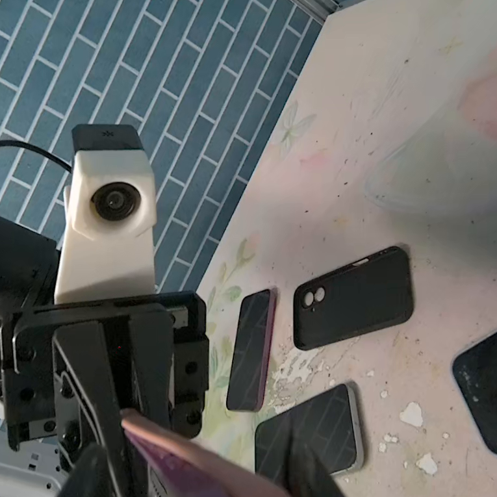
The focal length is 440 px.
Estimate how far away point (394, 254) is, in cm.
43.8
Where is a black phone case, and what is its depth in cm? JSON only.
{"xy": [368, 290], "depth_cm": 44.9}
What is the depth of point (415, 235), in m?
0.431
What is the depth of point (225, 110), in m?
0.834
